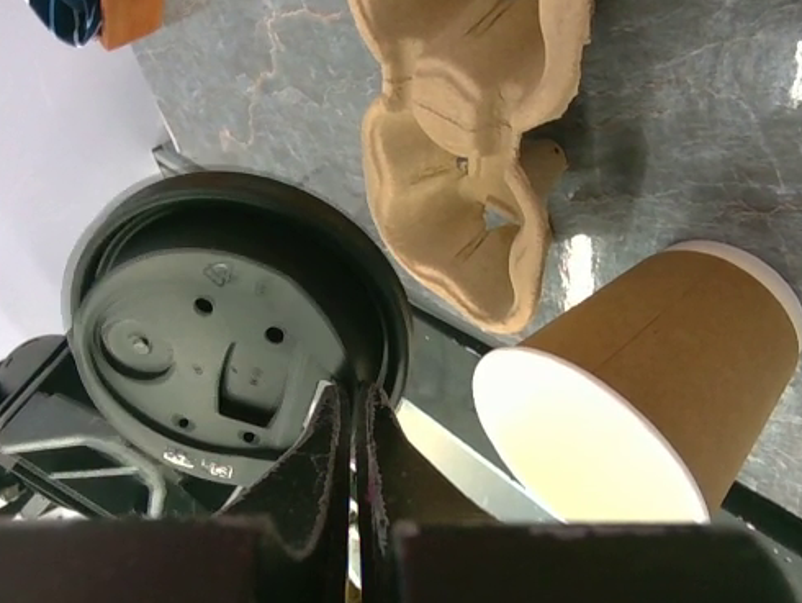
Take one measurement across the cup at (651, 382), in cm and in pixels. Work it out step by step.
Actual size ≈ 7.4 cm
Opposite edges: (598, 292), (721, 499)
Size in pixels = √((721 - 598)² + (499 - 292)²) = 241 px
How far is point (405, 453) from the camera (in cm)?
9.9
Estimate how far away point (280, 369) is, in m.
0.151
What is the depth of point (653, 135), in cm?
22.5
